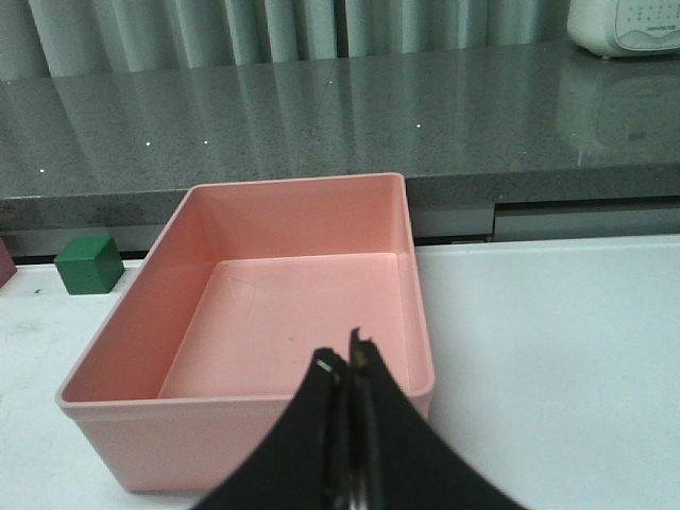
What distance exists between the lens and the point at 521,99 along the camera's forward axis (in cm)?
78.4

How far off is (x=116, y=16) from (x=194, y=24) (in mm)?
164

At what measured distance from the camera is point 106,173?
0.662 meters

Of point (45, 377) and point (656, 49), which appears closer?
point (45, 377)

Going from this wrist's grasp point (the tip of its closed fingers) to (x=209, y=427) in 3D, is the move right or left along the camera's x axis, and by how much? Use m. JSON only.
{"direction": "left", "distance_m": 0.083}

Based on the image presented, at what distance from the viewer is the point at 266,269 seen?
609 mm

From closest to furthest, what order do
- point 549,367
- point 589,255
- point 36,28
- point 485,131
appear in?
point 549,367 < point 589,255 < point 485,131 < point 36,28

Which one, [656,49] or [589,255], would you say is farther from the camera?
[656,49]

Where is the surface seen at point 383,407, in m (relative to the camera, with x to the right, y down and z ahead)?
(0.008, 0.027, 0.086)

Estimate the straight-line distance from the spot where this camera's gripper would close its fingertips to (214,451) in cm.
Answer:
26.6

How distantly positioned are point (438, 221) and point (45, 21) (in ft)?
3.277

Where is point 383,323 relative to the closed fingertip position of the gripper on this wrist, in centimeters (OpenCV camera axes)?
(4.2, 4.7, 39.5)

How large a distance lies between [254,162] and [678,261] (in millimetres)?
494

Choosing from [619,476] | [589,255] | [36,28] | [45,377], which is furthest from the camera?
[36,28]

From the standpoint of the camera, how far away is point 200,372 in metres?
0.474

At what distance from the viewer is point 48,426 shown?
444mm

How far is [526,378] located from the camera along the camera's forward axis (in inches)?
17.41

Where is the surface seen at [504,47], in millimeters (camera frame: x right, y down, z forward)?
(337, -393, 1061)

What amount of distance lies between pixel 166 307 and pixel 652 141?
567 mm

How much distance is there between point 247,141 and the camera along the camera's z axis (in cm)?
72.9

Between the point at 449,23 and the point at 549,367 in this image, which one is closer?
the point at 549,367

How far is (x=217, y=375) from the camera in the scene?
46.8 cm

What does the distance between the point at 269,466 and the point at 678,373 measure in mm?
472

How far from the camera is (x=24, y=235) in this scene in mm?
648

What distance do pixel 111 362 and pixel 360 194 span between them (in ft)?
0.999

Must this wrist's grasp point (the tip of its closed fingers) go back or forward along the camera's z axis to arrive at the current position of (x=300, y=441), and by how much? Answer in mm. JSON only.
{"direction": "back", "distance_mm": 39}

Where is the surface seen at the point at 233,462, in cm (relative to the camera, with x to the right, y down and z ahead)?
(-6.9, 14.7, 35.3)
